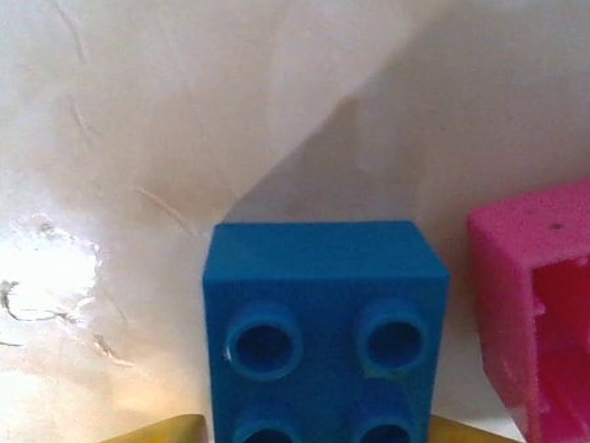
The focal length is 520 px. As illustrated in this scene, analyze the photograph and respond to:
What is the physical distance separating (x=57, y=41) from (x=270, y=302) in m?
0.045

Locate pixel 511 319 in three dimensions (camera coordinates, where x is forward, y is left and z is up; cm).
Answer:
(6.9, -3.0, -1.3)

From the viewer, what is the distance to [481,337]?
87 mm

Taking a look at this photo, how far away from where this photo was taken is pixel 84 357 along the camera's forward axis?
88mm

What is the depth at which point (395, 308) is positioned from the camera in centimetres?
6.4

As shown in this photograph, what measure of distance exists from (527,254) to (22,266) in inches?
2.94

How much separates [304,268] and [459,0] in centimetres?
4.2

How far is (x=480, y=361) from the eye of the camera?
0.093 metres

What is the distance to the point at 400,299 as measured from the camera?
0.216 ft

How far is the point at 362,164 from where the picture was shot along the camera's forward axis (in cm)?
7.8

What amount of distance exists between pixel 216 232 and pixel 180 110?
0.018 m

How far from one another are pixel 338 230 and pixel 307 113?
0.018m

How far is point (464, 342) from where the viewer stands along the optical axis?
91 millimetres

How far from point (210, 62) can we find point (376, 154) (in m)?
0.027

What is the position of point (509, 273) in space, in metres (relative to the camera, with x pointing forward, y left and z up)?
(0.067, -0.028, -0.007)

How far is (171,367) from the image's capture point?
0.090m

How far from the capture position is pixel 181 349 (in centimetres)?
8.9

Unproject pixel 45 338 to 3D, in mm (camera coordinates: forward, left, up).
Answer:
(87, 42, -20)
